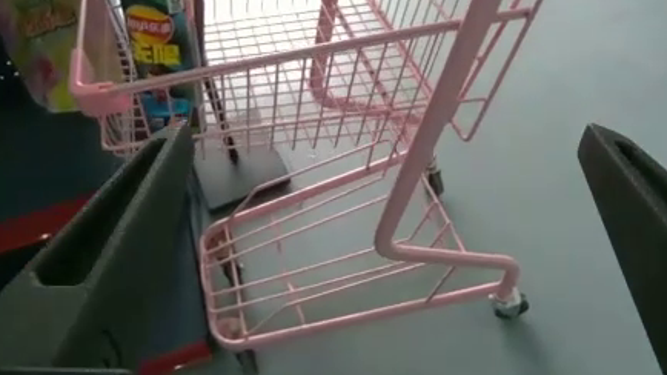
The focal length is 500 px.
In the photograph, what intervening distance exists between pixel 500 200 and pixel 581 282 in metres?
0.264

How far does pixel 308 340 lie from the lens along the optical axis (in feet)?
3.518

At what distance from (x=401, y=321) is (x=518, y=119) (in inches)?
27.90

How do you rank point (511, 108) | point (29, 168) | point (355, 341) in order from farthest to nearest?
1. point (511, 108)
2. point (355, 341)
3. point (29, 168)

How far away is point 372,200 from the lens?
4.150ft

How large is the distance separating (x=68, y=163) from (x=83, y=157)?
2.1 centimetres

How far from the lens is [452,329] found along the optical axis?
108.4 centimetres

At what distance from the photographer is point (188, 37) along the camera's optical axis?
481mm

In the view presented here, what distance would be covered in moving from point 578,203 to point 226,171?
2.972 ft

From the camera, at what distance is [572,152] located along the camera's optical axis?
53.49 inches

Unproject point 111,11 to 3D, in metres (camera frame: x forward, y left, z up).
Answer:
(0.677, 0.301, 0.239)

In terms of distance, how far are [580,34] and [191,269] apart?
1451mm

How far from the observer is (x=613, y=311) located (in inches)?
43.39

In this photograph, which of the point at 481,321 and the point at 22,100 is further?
the point at 481,321

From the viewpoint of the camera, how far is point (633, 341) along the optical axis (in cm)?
106.1

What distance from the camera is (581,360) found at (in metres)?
1.041

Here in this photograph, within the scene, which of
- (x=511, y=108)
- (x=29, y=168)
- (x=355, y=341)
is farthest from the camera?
(x=511, y=108)

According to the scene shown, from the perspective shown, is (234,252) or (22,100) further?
(234,252)

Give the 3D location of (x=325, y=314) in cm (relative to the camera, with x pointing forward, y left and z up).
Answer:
(109.0, 1.7, -26.9)

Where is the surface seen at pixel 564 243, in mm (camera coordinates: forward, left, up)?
(1202, -553, -134)

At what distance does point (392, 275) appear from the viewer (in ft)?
3.741

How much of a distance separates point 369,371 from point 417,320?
149 mm
